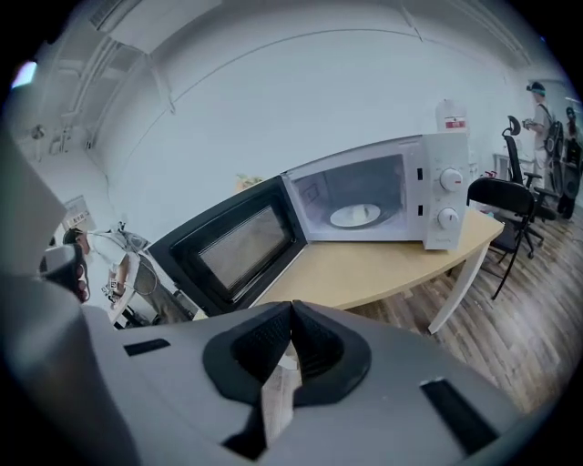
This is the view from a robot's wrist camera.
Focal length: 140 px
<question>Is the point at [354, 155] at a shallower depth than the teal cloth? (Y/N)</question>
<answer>I can't tell, because I don't see any teal cloth.</answer>
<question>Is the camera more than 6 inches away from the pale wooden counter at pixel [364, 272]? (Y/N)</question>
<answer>Y</answer>
